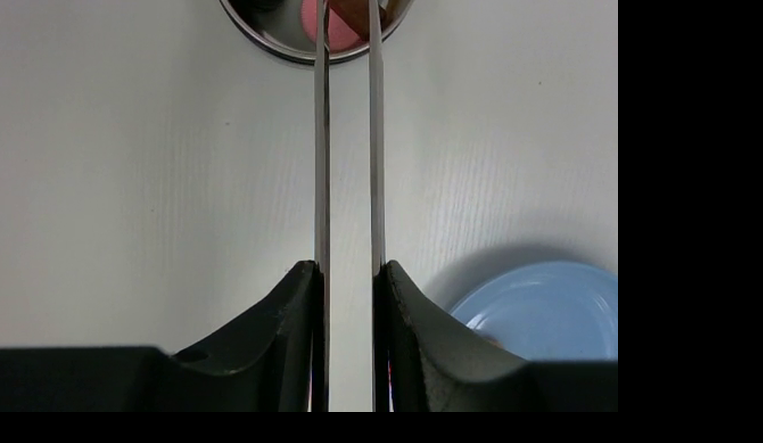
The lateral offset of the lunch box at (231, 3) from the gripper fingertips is 68 mm left.
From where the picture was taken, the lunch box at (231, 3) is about 254 mm away.
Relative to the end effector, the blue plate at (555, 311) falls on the right.
